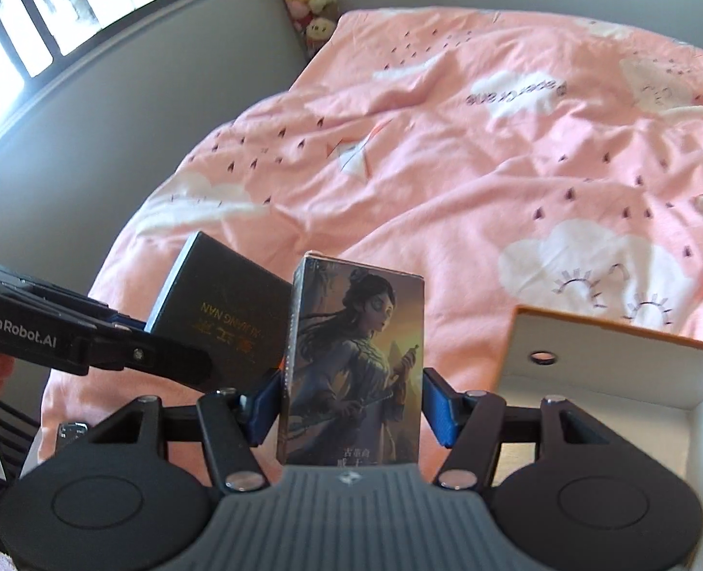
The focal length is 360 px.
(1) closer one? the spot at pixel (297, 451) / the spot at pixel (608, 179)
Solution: spot at pixel (297, 451)
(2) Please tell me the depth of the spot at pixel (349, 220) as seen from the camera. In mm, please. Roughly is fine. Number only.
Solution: 433
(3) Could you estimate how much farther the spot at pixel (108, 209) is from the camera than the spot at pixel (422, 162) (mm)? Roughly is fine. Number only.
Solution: 605
